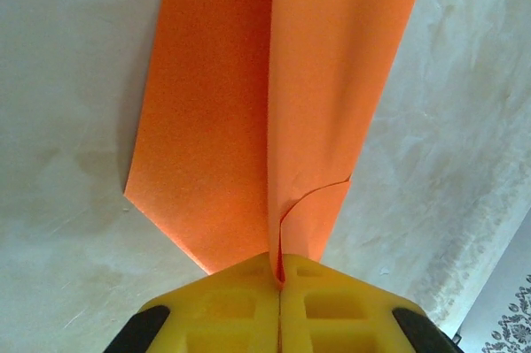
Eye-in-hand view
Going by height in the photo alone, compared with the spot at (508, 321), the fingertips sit higher.
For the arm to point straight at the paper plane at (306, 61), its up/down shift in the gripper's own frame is 1.9 inches up.
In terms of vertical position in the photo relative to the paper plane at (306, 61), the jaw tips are further down.
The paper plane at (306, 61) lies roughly 2.4 inches from the fingertips.
